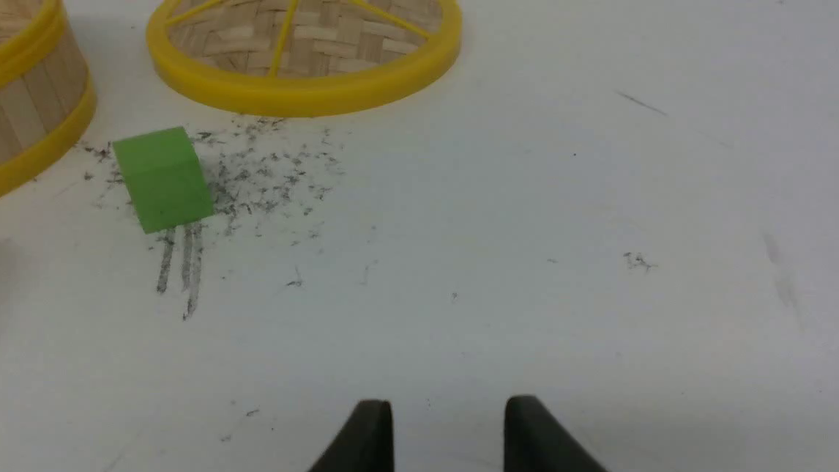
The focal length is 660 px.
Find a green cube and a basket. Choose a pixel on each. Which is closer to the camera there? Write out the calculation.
Green cube: at (157, 158), depth ~ 32.3 cm
Basket: at (268, 57), depth ~ 42.5 cm
Compare the depths: 32.3 < 42.5
Answer: green cube
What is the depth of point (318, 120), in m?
0.417
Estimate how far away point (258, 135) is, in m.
0.404
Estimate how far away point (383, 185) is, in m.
0.367
